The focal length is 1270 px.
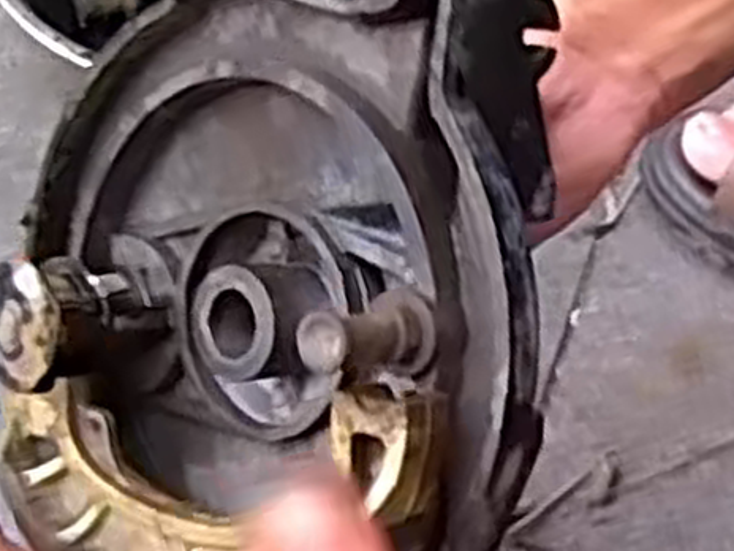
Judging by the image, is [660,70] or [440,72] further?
[660,70]

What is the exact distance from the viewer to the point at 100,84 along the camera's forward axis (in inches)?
12.40

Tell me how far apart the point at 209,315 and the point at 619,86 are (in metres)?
0.12

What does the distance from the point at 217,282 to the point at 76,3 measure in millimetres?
441

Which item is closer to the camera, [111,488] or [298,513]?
[298,513]

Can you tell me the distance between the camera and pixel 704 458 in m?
0.57

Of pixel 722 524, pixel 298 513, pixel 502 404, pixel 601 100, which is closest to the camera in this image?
pixel 298 513

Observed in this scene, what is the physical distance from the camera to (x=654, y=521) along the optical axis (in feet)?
1.82

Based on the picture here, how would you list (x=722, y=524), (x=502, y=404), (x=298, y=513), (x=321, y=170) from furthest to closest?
1. (x=722, y=524)
2. (x=321, y=170)
3. (x=502, y=404)
4. (x=298, y=513)

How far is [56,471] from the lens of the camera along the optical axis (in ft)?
0.97

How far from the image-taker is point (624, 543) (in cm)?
54.9

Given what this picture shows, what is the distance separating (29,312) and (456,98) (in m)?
0.12

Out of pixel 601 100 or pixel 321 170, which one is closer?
pixel 321 170

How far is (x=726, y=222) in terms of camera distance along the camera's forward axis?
1.992 feet

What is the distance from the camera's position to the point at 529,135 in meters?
0.27

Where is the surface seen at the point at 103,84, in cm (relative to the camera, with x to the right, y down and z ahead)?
(-6.6, -4.8, 31.5)

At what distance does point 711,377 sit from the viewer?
600 millimetres

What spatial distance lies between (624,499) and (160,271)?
313 millimetres

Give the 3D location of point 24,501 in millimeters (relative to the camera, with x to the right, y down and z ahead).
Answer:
(-80, 53, 292)

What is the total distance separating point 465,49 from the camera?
0.821 feet

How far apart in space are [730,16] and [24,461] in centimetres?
20.8

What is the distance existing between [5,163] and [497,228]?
1.501 ft

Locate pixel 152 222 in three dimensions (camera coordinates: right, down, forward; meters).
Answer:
(-0.054, -0.013, 0.320)
